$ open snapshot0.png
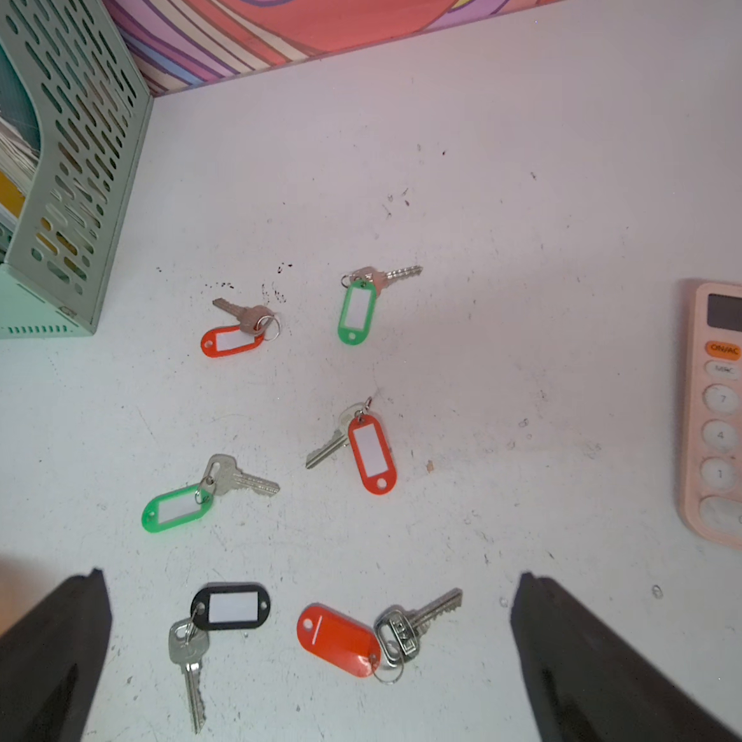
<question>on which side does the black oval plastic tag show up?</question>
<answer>Left</answer>
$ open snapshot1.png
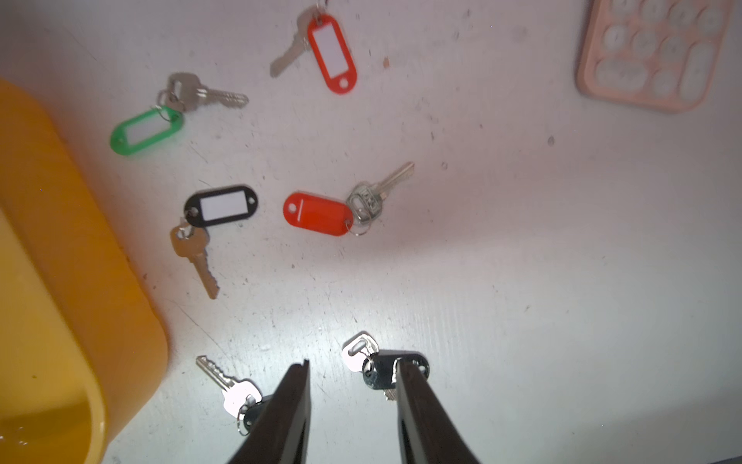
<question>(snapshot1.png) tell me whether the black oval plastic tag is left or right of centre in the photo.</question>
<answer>Left</answer>
